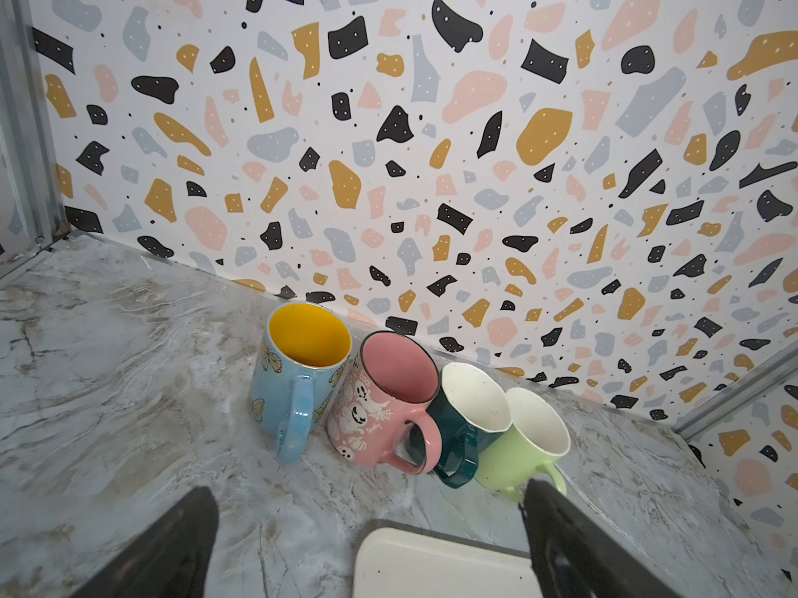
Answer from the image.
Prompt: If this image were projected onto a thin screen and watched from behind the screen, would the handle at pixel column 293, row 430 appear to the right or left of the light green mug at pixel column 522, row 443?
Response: right

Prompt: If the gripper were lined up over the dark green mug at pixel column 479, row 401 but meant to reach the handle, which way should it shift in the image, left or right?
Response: left

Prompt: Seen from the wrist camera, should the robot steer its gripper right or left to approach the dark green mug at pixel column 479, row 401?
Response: right

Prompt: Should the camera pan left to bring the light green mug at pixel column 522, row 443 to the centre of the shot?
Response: no

